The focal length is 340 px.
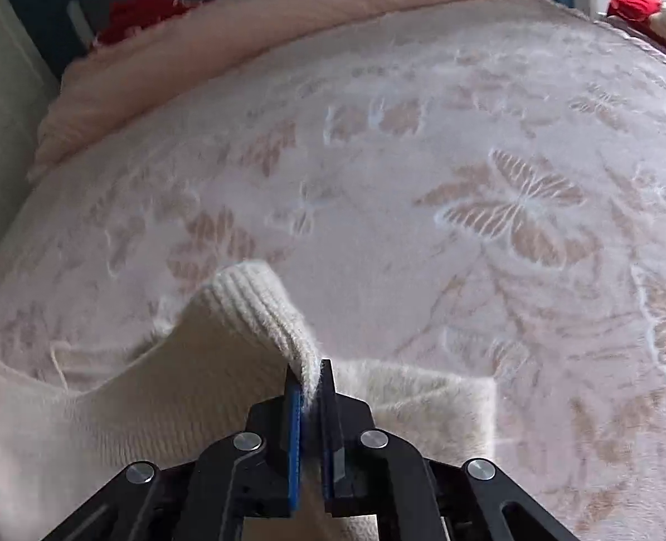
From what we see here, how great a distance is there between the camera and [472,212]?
0.827 ft

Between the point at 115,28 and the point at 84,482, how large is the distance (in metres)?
1.387

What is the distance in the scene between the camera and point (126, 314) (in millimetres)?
285

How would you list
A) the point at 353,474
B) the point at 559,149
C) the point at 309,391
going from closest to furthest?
the point at 353,474, the point at 309,391, the point at 559,149

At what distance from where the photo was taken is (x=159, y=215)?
0.373 m

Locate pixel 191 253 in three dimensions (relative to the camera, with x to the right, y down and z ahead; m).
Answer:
(-0.134, -0.018, 0.310)

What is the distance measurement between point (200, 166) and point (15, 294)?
39.7 centimetres

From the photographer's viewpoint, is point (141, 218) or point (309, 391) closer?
point (309, 391)

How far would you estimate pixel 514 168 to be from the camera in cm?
27.2

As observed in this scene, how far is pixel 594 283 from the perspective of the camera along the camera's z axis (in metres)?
0.186

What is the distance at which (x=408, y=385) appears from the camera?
16.7 cm

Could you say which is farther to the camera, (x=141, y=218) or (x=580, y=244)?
(x=141, y=218)

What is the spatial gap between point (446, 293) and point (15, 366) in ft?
1.637

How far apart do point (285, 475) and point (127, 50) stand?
123.8cm

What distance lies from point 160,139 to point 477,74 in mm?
548

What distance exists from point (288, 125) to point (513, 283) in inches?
13.30

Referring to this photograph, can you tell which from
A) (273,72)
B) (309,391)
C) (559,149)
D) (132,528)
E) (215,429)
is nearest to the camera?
(132,528)

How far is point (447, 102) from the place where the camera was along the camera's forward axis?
0.369m

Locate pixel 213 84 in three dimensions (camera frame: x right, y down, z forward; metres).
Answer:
(-0.266, -0.436, 0.682)

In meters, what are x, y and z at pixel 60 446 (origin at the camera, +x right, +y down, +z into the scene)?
(-0.221, 0.143, 0.188)

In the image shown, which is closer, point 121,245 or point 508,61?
point 121,245

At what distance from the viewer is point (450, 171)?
0.287 m

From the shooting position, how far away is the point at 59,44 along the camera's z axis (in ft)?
3.894
